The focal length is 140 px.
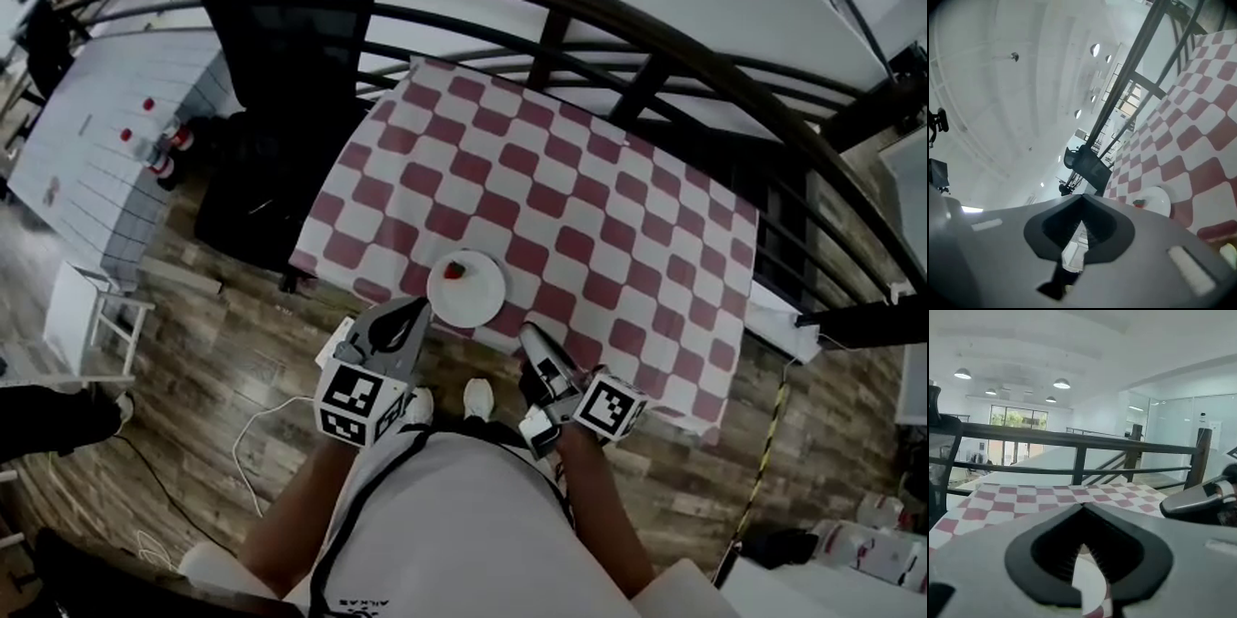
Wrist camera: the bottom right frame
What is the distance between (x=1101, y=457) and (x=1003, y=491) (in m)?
2.13

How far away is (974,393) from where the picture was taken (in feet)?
14.50

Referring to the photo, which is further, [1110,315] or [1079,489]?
[1110,315]

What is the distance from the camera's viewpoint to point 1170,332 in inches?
58.52

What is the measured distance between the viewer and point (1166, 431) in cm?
401.8

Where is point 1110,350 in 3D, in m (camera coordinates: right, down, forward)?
(0.870, -3.346, 3.227)

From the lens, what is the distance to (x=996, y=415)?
16.557 feet

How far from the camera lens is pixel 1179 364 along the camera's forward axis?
1.56m

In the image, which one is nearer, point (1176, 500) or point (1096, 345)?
point (1176, 500)

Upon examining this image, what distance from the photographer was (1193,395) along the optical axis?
295.4cm

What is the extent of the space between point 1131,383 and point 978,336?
4.56 m

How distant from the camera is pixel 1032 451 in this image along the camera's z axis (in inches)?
253.65

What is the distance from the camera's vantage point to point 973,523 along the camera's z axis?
14.64 inches

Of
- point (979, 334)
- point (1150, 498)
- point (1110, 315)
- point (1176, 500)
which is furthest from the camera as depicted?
point (979, 334)

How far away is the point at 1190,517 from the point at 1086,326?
13.368 feet

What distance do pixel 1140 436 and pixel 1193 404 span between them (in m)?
2.21

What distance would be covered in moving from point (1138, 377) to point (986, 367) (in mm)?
5317

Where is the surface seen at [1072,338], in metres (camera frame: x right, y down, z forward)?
(-0.272, -3.420, 2.804)

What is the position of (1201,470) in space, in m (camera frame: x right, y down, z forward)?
(1.561, 0.148, 1.540)

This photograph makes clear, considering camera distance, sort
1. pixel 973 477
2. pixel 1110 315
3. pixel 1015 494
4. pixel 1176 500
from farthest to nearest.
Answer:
1. pixel 973 477
2. pixel 1110 315
3. pixel 1015 494
4. pixel 1176 500

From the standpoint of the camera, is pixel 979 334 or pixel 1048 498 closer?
pixel 1048 498

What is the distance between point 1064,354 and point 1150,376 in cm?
301.7

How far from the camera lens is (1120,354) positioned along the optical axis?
112.08 inches
